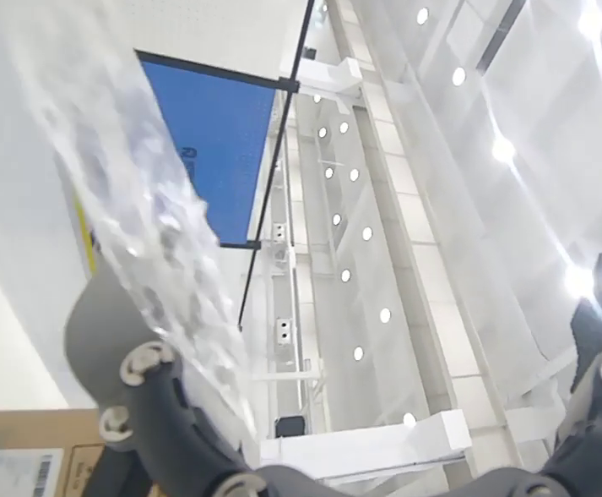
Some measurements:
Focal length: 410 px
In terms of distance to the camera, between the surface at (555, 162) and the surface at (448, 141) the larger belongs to the surface at (448, 141).
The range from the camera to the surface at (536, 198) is 16.0ft.
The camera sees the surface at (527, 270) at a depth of 16.3ft.
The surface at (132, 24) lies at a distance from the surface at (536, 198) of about 15.9ft.
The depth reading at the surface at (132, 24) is 6.8ft.
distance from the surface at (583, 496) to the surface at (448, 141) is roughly 23.0ft
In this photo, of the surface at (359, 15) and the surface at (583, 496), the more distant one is the surface at (359, 15).
